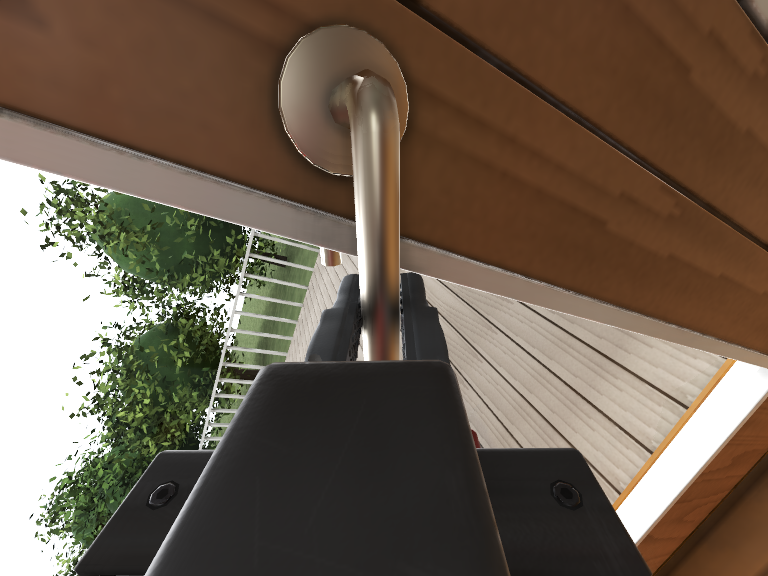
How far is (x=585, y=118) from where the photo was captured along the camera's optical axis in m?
0.20

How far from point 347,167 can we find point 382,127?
53 millimetres

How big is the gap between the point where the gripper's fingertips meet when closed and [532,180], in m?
0.12

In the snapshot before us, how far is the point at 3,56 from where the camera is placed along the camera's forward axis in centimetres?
11.1

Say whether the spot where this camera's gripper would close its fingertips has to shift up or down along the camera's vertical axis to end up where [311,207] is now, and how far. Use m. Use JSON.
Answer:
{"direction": "up", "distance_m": 0.042}

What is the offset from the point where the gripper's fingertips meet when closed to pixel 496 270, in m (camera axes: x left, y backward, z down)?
(-0.077, -0.046, -0.012)

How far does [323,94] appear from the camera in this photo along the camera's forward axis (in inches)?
5.43

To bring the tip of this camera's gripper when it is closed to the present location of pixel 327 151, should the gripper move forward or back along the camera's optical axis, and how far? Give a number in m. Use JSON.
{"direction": "back", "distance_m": 0.021}

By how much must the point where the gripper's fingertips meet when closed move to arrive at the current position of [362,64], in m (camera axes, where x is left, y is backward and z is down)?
(0.009, 0.031, -0.097)

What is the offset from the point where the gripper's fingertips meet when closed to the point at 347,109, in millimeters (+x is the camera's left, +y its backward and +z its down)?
(12, 60, -61)

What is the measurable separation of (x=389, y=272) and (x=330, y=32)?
0.10m

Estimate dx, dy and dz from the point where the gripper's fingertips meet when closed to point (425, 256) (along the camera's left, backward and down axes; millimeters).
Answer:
(-26, -24, -19)

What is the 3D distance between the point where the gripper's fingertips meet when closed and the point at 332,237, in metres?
0.04

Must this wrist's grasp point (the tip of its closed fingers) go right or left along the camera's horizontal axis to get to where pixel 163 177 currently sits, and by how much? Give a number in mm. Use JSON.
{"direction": "left", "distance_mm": 94}

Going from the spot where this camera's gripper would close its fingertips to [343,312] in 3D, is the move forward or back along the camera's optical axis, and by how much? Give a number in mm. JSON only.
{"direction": "back", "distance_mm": 41}

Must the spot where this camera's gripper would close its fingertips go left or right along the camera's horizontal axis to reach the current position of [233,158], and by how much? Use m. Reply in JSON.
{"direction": "left", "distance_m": 0.068}

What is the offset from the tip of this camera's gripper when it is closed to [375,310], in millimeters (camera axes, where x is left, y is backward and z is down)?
(3, 36, 10)

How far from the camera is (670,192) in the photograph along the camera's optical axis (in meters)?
0.24

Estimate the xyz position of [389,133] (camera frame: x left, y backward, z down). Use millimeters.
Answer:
(-2, -105, -51)

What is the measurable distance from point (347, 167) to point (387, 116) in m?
0.05
